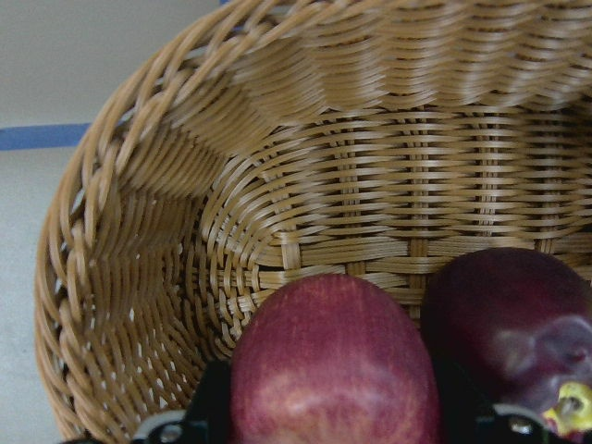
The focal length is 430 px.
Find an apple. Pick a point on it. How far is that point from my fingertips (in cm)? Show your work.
Where the fingertips would meet: at (329, 376), depth ≈ 16.0 cm
Apple: at (331, 365), depth ≈ 11.6 cm
Forward = object depth - fingertip depth = 11.6 - 16.0 = -4.4 cm
Right of the fingertips ≈ -0.3 cm
Down from the fingertips ≈ -1.9 cm
Straight-line distance = √(forward² + right² + down²) = √((-4.4)² + (-0.3)² + (-1.9)²) = 4.8 cm
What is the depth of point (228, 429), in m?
0.110
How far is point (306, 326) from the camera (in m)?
0.129
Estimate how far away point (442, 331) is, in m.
0.169
